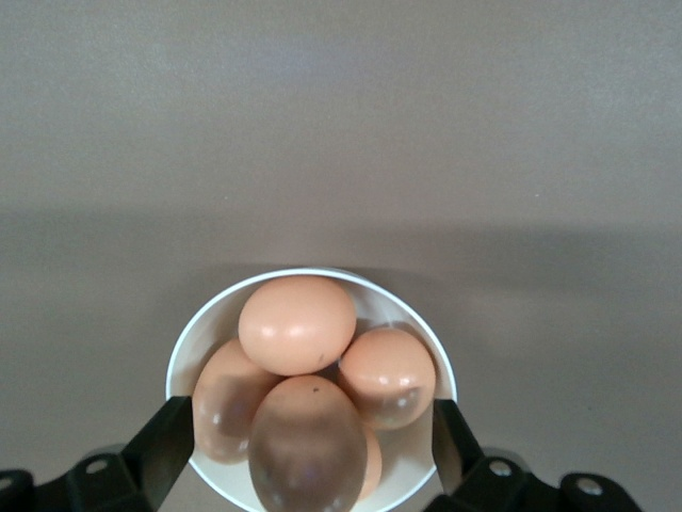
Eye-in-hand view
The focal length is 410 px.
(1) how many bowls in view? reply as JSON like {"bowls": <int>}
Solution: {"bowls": 1}
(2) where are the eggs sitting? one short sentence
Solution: The eggs are in a white bowl.
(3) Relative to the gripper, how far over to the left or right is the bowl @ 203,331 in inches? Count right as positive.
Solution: -1.9
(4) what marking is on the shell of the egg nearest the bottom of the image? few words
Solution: a small dark speck
